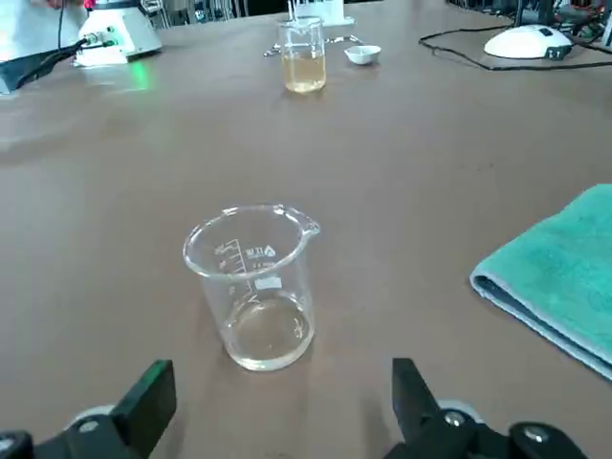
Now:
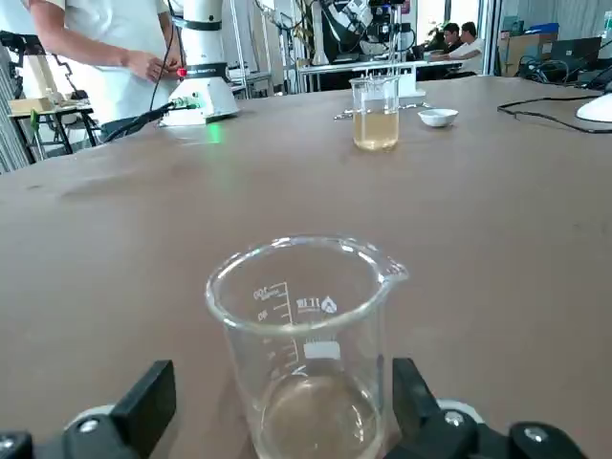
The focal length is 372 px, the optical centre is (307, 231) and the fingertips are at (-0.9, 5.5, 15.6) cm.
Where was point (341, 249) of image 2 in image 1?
[274, 212]
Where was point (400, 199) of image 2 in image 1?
[328, 145]
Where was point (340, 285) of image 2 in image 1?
[276, 237]
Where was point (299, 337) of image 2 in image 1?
[251, 278]
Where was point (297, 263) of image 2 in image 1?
[244, 225]
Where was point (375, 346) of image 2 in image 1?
[305, 275]
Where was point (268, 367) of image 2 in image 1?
[231, 299]
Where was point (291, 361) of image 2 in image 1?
[247, 293]
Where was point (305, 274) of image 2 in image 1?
[250, 232]
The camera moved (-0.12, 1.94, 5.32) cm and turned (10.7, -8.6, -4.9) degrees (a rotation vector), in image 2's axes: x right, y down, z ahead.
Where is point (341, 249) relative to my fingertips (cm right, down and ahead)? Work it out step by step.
Match in image 1: (274, 212)
Lens distortion: small
With the camera's turn undone = (274, 212) rotated by (-10.7, 8.6, 4.9) degrees = (329, 281)
Parallax in y = 281 - 249 = 32 px
Pixels from centre = 281 - 231 = 50 px
Depth = (focal length * move down - pixels from centre * move ahead) / parallax = (372 * 1.94 - 50 * 5.32) / 32 = (721.68 - 266) / 32 = 455.68 / 32 = 14.2 cm
Right of the camera = (x - centre x) * depth / focal length = (341 - 307) * 14.2 / 372 = 1.3 cm
Down from the camera = (y - centre y) * depth / focal length = (249 - 231) * 14.2 / 372 = 0.7 cm
From the fingertips = (right, down, depth) - fingertips = (1.3, 0.7, 14.2) - (-0.9, 5.5, 15.6) = (2.2, -4.8, -1.4) cm
Between the fingers? no
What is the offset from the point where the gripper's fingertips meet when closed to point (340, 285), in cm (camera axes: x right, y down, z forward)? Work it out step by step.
Match in image 1: (276, 237)
Lens distortion: small
With the camera's turn undone = (276, 237) rotated by (-10.7, 8.6, 4.9) degrees = (329, 307)
Parallax in y = 307 - 285 = 22 px
Pixels from centre = 307 - 231 = 76 px
Depth = (focal length * move down - pixels from centre * move ahead) / parallax = (372 * 1.94 - 76 * 5.32) / 22 = (721.68 - 404.32) / 22 = 317.36 / 22 = 14.4 cm
Right of the camera = (x - centre x) * depth / focal length = (340 - 307) * 14.4 / 372 = 1.3 cm
Down from the camera = (y - centre y) * depth / focal length = (285 - 231) * 14.4 / 372 = 2.1 cm
From the fingertips = (right, down, depth) - fingertips = (1.3, 2.1, 14.4) - (-0.9, 5.5, 15.6) = (2.2, -3.4, -1.2) cm
Between the fingers? no
